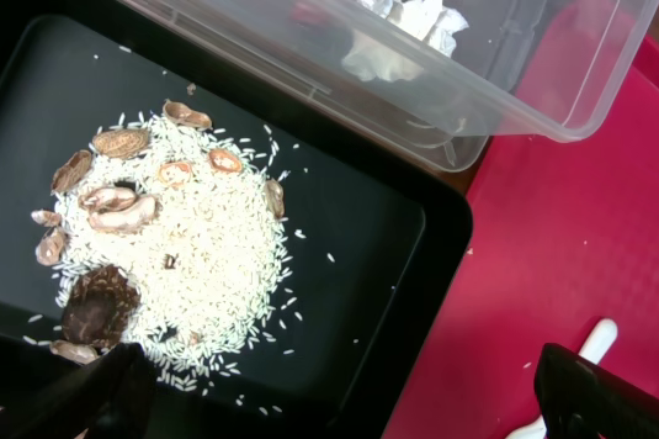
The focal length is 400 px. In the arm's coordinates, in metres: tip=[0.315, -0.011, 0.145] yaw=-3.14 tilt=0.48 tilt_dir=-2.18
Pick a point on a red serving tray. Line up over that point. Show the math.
Red serving tray: pixel (606, 211)
Spot straight below the gripper: (271, 262)
Gap right in the image ≈ 0.264 m
Gap up in the image ≈ 0.031 m
Image right, in the arm's axes = (cos(yaw), sin(yaw)) = (cos(-3.14), sin(-3.14)) = (-1.000, -0.002)
Image up, in the arm's axes = (-sin(yaw), cos(yaw)) = (0.002, -1.000)
Move = gap right * image right + gap up * image up = 0.264 * (-1.000, -0.002) + 0.031 * (0.002, -1.000) = (-0.264, -0.032) m
New position = tip + move = (0.315, -0.011) + (-0.264, -0.032) = (0.051, -0.043) m
Length of the move = sqrt((-0.264)^2 + (-0.032)^2) = 0.266 m
Already lined up (within 0.02 m)? 0.266 >= 0.02, so no
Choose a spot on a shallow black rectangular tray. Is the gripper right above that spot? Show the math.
Shallow black rectangular tray: pixel (378, 216)
Spot straight below the gripper: (271, 262)
Gap right in the image ≈ 0.069 m
Gap up in the image ≈ 0.028 m
Image right, in the arm's axes = (cos(yaw), sin(yaw)) = (cos(-3.14), sin(-3.14)) = (-1.000, -0.002)
Image up, in the arm's axes = (-sin(yaw), cos(yaw)) = (0.002, -1.000)
Move = gap right * image right + gap up * image up = 0.069 * (-1.000, -0.002) + 0.028 * (0.002, -1.000) = (-0.069, -0.028) m
New position = tip + move = (0.315, -0.011) + (-0.069, -0.028) = (0.246, -0.039) m
Length of the move = sqrt((-0.069)^2 + (-0.028)^2) = 0.074 m
Lined up (within 0.02 m)? 0.074 >= 0.02, so no
